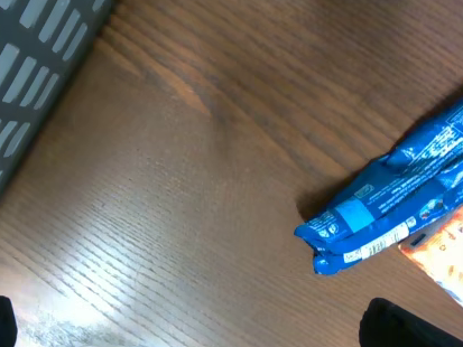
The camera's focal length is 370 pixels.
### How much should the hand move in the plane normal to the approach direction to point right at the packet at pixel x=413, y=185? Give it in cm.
16.0 cm to the right, 3.6 cm down

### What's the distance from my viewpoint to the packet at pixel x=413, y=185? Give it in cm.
25.3 cm

